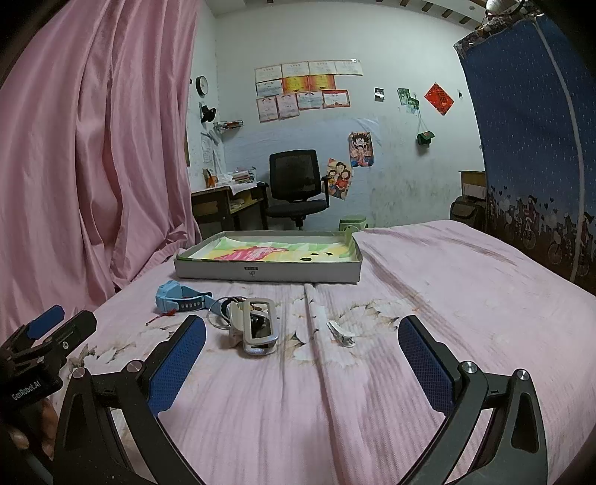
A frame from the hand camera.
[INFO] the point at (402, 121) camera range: 1.93 m
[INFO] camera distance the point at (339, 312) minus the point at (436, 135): -1.67 m
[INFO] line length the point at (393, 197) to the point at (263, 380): 2.33 m
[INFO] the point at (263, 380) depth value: 0.17 m
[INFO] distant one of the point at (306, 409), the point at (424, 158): the point at (424, 158)
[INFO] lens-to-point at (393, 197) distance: 2.17 m
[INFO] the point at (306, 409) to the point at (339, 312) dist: 0.14 m
